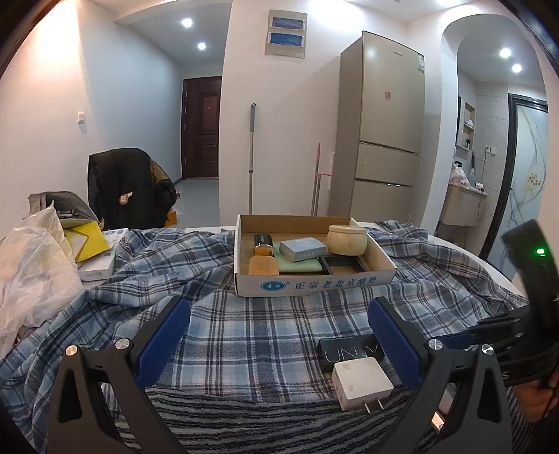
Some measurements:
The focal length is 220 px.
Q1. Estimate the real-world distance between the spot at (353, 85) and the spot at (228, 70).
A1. About 1.0 meters.

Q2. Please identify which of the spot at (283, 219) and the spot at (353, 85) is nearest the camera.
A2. The spot at (283, 219).

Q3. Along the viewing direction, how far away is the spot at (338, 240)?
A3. About 0.3 meters.

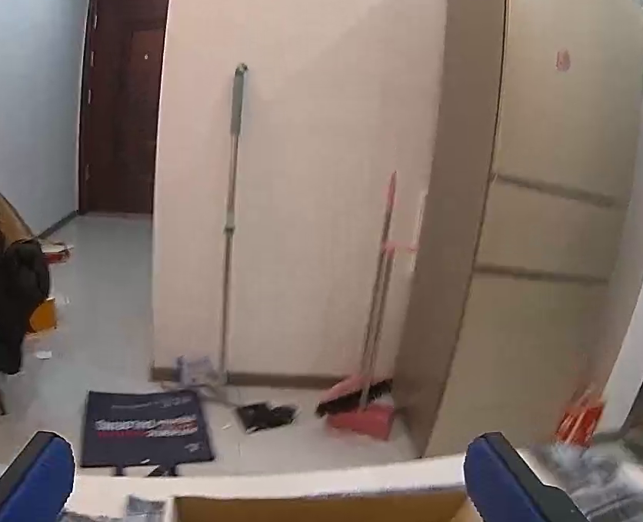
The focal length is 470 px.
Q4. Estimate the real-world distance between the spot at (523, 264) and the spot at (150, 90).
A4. About 3.6 meters.

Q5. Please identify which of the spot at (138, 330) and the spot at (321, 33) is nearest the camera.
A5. The spot at (321, 33).

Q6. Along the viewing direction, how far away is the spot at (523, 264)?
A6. About 1.3 meters.

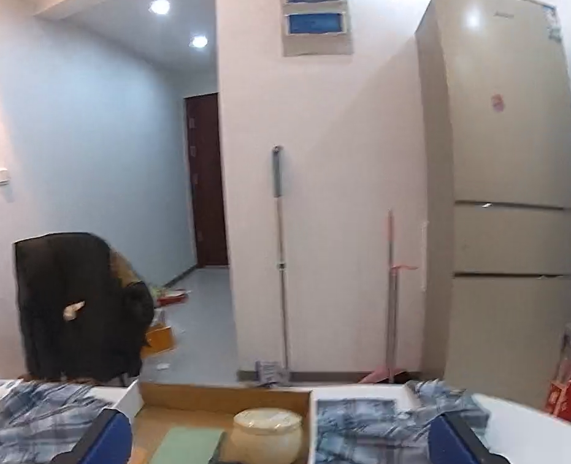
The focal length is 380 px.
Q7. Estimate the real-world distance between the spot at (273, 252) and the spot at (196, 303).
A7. About 1.8 meters.

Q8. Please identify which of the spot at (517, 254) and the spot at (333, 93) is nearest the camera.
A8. The spot at (517, 254).

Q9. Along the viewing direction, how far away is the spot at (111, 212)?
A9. About 2.9 meters.

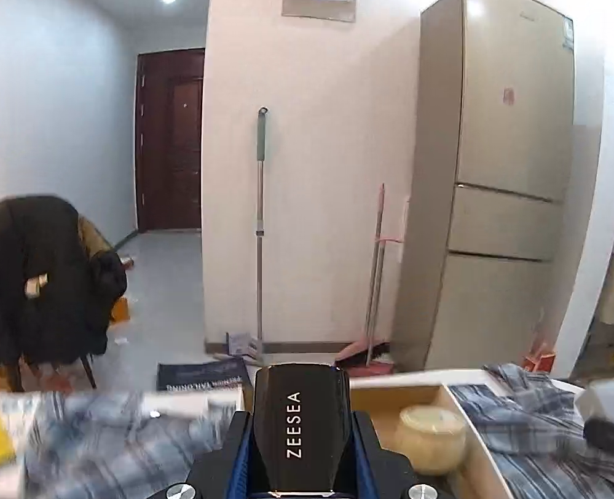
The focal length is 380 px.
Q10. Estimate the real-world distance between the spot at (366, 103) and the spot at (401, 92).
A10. About 0.2 meters.

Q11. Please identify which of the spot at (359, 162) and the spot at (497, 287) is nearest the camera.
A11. The spot at (497, 287).

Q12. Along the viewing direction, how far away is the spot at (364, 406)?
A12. About 0.4 meters.

